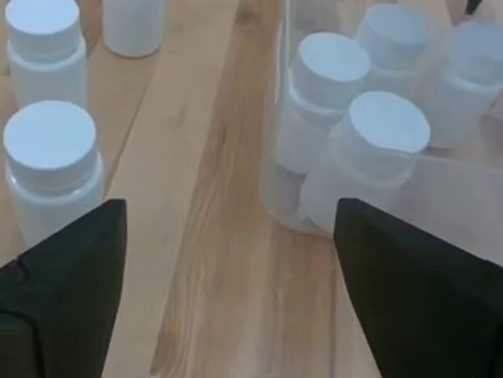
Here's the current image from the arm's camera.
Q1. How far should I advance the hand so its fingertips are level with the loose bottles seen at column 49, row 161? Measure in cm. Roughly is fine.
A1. 7 centimeters

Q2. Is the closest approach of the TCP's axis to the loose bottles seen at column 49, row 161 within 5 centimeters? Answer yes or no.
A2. no

